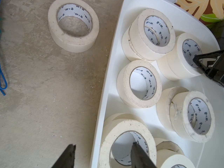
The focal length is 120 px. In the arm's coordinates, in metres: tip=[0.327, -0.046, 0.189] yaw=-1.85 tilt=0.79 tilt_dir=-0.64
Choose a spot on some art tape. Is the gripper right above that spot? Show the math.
Art tape: pixel (126, 87)
Where the gripper would land: (77, 130)
Offset right in the picture ≈ 0.099 m
Offset up in the picture ≈ 0.089 m
Picture right, in the arm's axes = (cos(yaw), sin(yaw)) = (cos(-1.85), sin(-1.85)) = (-0.276, -0.961)
Picture up, in the arm's axes = (-sin(yaw), cos(yaw)) = (0.961, -0.276)
Move = offset right × picture right + offset up × picture up = 0.099 × (-0.276, -0.961) + 0.089 × (0.961, -0.276) = (0.058, -0.120) m
Goal = tip + move = (0.327, -0.046) + (0.058, -0.120) = (0.385, -0.166) m
Distance to move = √(0.058² + (-0.120)²) = 0.133 m
Lined up (within 0.02 m)? 0.133 ≥ 0.02, so no
